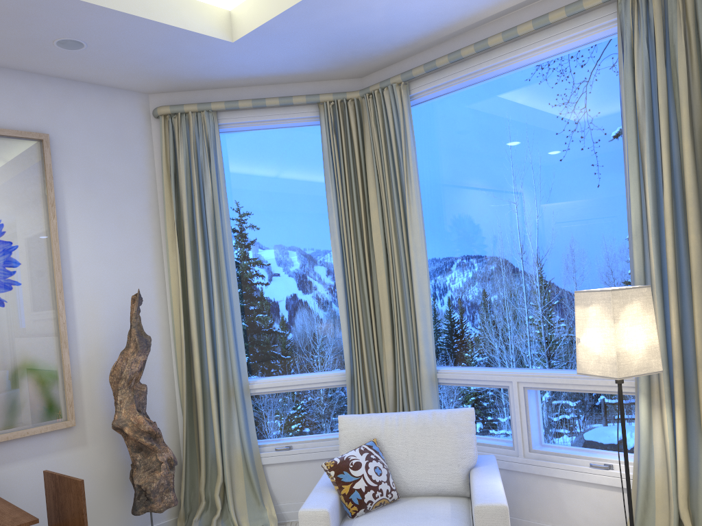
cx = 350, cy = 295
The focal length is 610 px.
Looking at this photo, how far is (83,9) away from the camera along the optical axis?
95.7 inches

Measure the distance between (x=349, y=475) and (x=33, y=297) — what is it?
1.75 meters

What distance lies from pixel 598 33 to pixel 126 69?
7.36 ft

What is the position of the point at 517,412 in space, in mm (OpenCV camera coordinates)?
(805, 567, 2939)

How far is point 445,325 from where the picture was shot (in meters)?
3.29

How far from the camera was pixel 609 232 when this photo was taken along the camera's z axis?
2649 mm

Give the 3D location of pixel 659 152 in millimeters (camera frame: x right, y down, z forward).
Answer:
(1208, -562, 2380)

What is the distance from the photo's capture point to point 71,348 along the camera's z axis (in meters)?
3.07

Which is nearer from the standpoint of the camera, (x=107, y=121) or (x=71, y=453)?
(x=71, y=453)

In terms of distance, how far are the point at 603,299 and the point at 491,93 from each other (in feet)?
4.36

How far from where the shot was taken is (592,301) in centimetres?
222

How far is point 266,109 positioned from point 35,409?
6.51 feet

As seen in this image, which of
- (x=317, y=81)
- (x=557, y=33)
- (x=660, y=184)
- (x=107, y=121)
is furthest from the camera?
(x=317, y=81)

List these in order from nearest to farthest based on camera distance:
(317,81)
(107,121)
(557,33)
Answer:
(557,33), (107,121), (317,81)

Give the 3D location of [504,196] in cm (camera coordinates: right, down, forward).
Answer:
(76, -49, 299)

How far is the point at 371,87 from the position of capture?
3.33 m

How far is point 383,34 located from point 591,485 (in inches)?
90.7

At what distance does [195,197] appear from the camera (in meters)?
3.37

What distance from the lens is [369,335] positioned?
345 cm

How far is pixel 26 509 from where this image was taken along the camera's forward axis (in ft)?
9.42

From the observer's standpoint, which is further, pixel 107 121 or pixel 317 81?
pixel 317 81

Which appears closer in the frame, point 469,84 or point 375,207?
point 469,84

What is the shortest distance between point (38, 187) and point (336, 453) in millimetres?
2105
